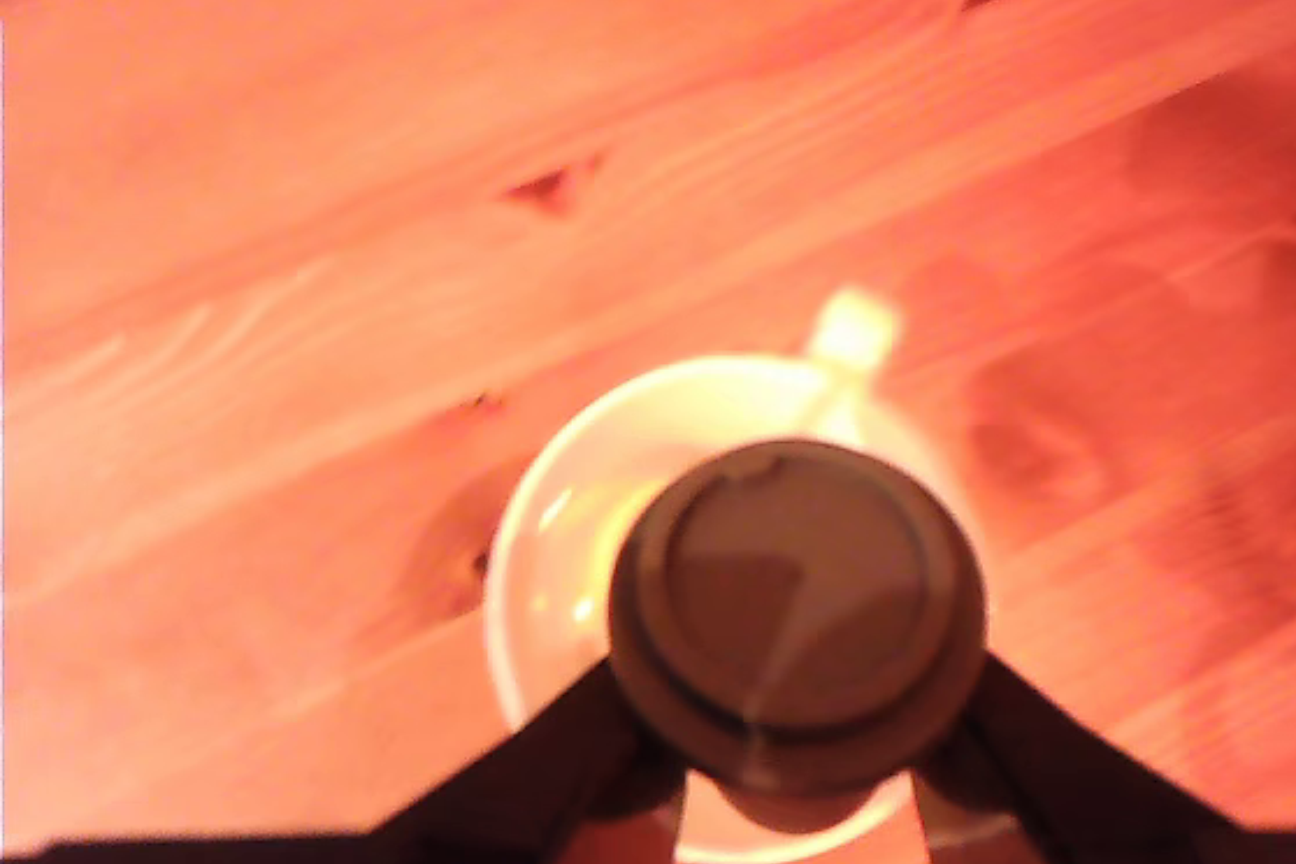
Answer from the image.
the dark brown capsule seen at (x=795, y=616) depth from viewpoint (millimeters)	93
the dark brown capsule seen at (x=795, y=616) real width (millimeters)	34
